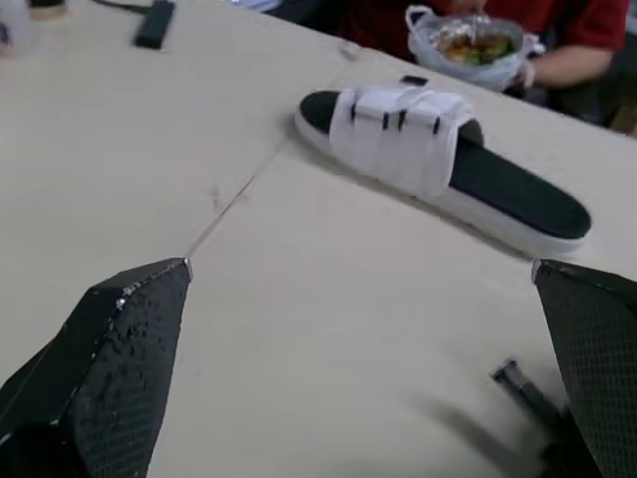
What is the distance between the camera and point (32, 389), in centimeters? 6.0 cm.
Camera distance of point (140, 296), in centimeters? 7.8 cm.
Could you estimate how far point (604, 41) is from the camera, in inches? 37.1 in.
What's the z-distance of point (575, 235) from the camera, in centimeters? 38.0 cm.
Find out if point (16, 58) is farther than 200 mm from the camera Yes.
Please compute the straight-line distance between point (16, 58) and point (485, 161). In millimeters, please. 439 mm.
